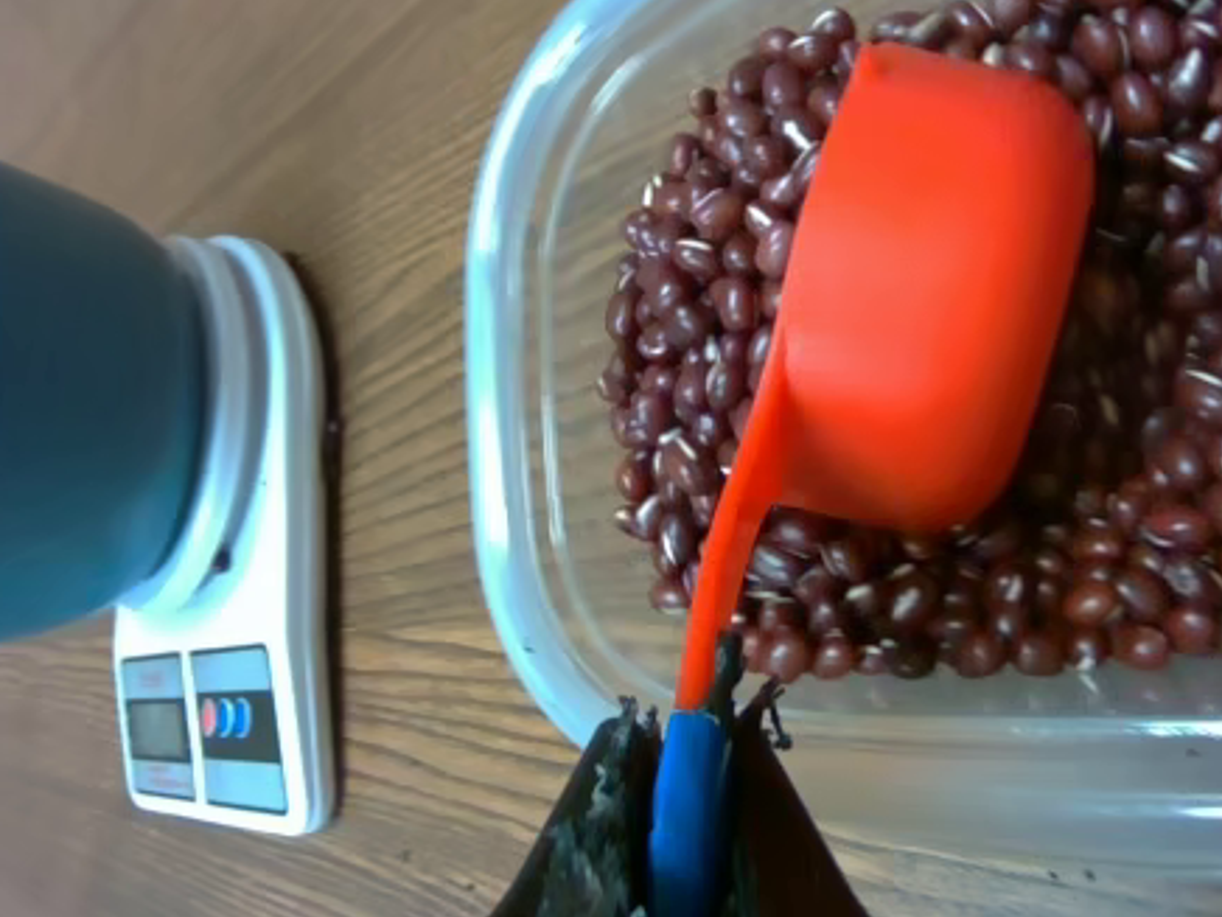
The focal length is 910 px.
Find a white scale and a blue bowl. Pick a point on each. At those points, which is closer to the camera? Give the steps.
White scale: pixel (220, 646), depth ≈ 32.1 cm
Blue bowl: pixel (46, 351), depth ≈ 25.2 cm
Depths: 25.2 < 32.1
Closer to the camera: blue bowl
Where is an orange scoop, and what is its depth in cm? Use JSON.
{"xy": [943, 225], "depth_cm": 10.0}
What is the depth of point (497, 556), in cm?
13.6
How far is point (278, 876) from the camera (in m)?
0.321
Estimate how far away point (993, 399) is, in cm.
10.2
